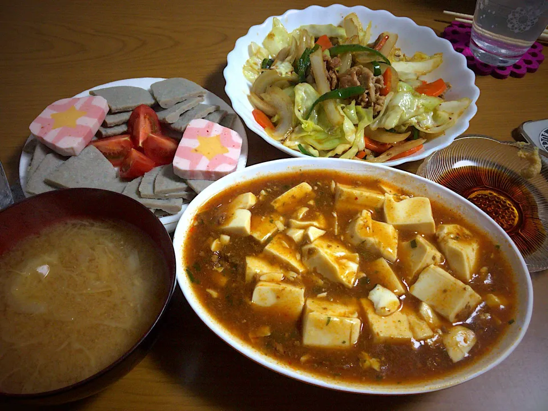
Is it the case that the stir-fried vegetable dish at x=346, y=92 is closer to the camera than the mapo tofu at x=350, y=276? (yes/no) No.
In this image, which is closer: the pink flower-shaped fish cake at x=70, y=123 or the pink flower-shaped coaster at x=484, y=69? The pink flower-shaped fish cake.
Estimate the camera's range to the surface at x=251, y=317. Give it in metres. 0.276 metres.
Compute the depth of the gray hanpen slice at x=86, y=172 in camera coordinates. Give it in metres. 0.346 metres.
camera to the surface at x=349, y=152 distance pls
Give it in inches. 15.3 inches.
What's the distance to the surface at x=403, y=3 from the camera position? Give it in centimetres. 59.6 centimetres.
